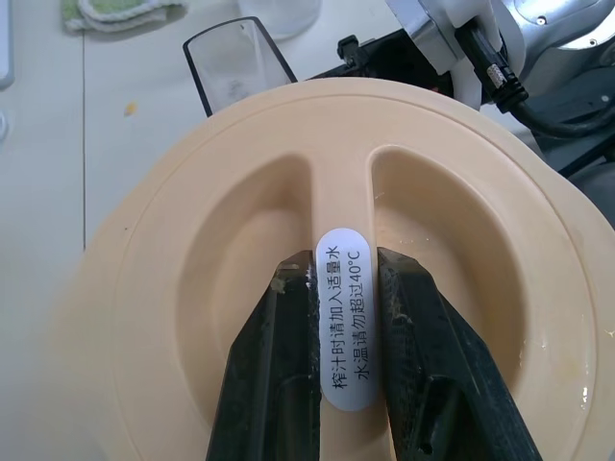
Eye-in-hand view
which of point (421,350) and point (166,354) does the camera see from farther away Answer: Point (166,354).
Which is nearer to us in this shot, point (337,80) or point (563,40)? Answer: Point (337,80).
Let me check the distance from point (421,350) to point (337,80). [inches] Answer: 3.5 inches.
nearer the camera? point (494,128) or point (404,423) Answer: Point (404,423).
